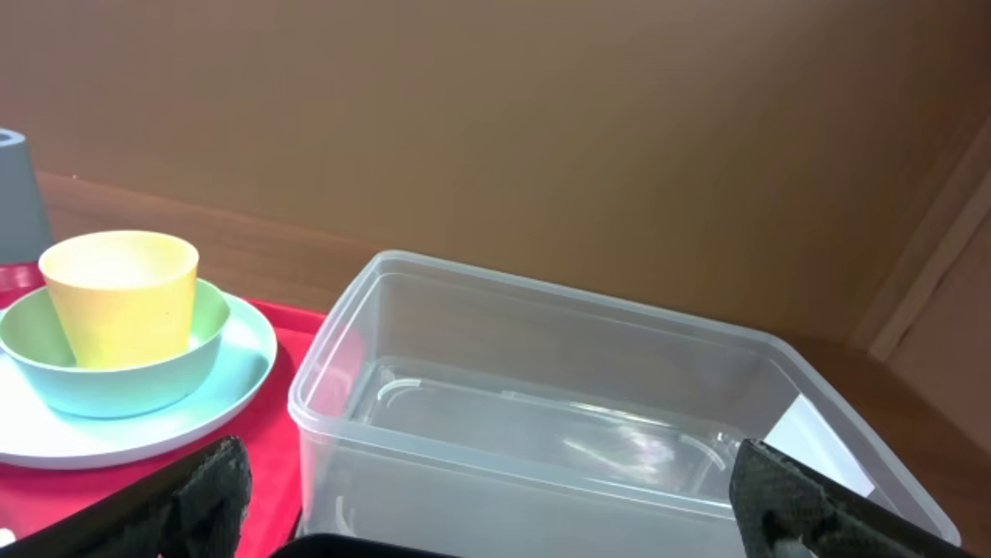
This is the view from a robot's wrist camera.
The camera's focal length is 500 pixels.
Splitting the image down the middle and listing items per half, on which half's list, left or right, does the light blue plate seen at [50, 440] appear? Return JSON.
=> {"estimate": "left"}
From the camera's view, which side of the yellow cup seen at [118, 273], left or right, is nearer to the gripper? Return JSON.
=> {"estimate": "right"}
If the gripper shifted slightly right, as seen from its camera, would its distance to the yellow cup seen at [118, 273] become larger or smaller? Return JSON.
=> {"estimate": "larger"}
